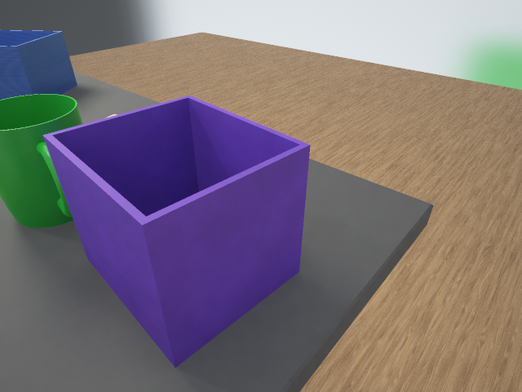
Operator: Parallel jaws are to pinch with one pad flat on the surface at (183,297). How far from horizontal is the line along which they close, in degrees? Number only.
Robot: 0
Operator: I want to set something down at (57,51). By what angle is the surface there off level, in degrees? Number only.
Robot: 90
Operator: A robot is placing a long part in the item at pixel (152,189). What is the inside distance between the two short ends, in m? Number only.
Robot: 0.120
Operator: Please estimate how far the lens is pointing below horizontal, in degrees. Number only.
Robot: 34
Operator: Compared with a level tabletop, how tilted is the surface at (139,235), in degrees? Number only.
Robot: 90
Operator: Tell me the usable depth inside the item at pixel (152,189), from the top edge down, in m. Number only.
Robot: 0.105
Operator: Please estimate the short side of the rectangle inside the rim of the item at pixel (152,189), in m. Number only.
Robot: 0.105
